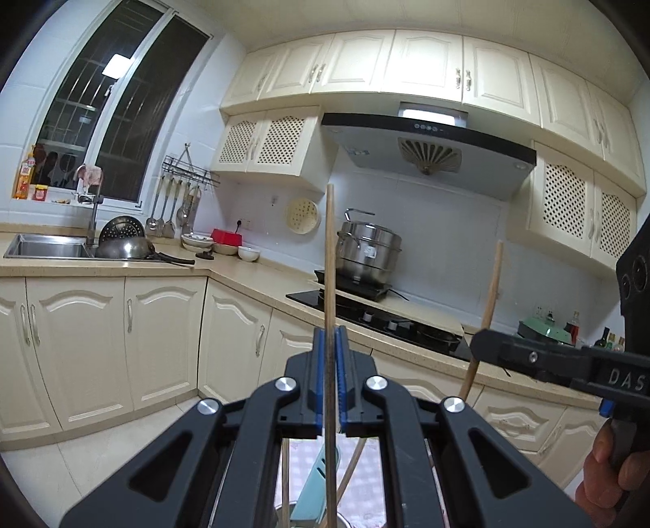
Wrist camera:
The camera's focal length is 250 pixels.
Work out which of pixel (371, 269) and pixel (261, 154) is closer to the camera.
pixel (371, 269)
What's the distance from my viewpoint to pixel (187, 169)? Report lengths in feet. Roughly is fine. Number only.
4
closer one? pixel (309, 318) / pixel (321, 213)
pixel (309, 318)
Pixel (287, 246) — depth? Report lengths in feet. Roughly is fine. Number only.
5
What's the depth of pixel (214, 77) in this frame? Report lengths in feet. Roughly is fine. Number only.
4
What is the Euclidean distance between pixel (309, 318) and pixel (287, 246)? Report lengths in feet. Roughly is fine. Number only.
3
